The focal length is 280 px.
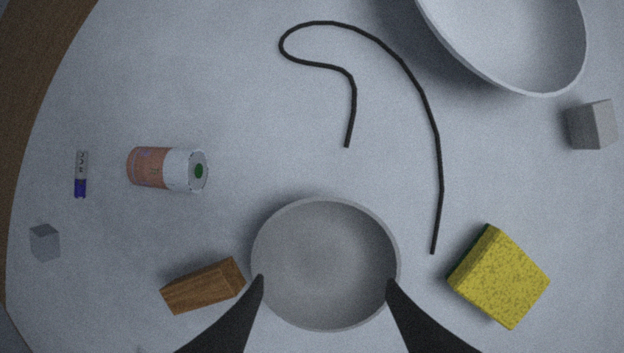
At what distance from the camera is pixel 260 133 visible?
201 mm

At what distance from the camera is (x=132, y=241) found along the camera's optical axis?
22.4 cm

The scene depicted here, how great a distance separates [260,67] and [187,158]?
3.46 inches

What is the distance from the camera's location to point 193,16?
0.200m

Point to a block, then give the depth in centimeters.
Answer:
[204, 287], 18.7 centimeters

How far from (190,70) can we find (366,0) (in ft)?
0.510

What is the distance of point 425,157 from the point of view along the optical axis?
189 mm

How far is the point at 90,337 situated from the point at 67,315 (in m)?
0.055

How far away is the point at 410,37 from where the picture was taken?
183mm

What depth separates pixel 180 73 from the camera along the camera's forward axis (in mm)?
205

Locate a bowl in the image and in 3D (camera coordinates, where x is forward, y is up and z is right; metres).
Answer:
(325, 263), at (0.199, -0.065, 0.010)

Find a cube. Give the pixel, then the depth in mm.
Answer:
(592,125), 137 mm

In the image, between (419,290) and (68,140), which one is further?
(68,140)

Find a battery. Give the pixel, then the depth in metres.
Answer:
[168, 168], 0.177 metres

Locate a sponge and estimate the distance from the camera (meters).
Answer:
(497, 277), 0.164 meters

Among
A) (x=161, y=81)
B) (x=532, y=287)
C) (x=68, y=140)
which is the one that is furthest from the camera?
(x=68, y=140)

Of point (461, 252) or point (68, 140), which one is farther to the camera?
point (68, 140)

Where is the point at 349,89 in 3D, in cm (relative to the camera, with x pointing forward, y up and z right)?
(19.1, 6.3, 2.7)

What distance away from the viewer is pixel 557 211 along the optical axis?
0.578 feet

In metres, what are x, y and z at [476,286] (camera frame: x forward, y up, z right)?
(0.167, -0.081, 0.121)

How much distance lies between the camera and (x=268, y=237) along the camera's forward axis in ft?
0.608

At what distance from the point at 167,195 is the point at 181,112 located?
72 millimetres
